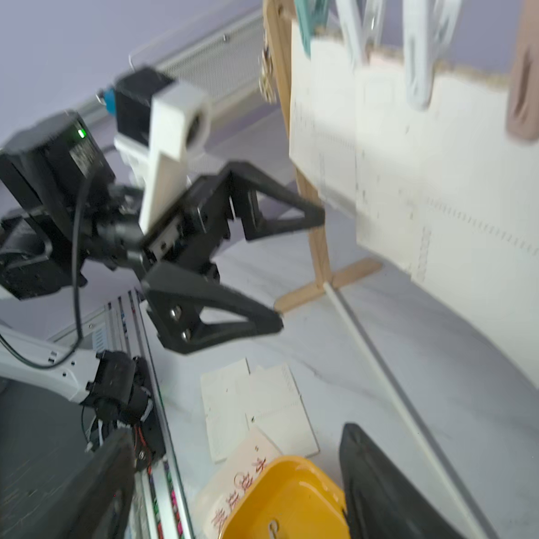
**Tell me the distance from the viewpoint to the yellow tray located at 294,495. A rough figure will do. Reply in plain English.**
Measured from the camera, the yellow tray is 17 inches away.

**Looking at the wrist camera feed, what's the up/down separation between the white clothespin located at 434,33 and the gripper's pointing line? A rough figure will do. Reply in plain English.**
Relative to where the jaws point in the wrist view, the white clothespin located at 434,33 is 5 inches up.

**how much distance between gripper fingers and the teal clothespin located at 309,21
A rough figure will do. Reply in plain English.**
Distance from the fingertips to the teal clothespin located at 309,21: 11 inches.

**Tell me how much farther the gripper must advance to line up with the white clothespin located at 434,33. A rough figure will do. Reply in plain English.**
The forward offset of the white clothespin located at 434,33 from the gripper's fingertips along the gripper's axis is 5 inches.

**The gripper must shift which way to line up with the yellow tray, left or right? Reply in plain English.**
Relative to the end effector, the yellow tray falls on the right.

**How far to the side of the end effector does the white clothespin located at 434,33 lie? A rough figure will do. Reply in plain English.**
Centering the tool tip on the white clothespin located at 434,33 calls for a sideways translation of 4 inches to the right.

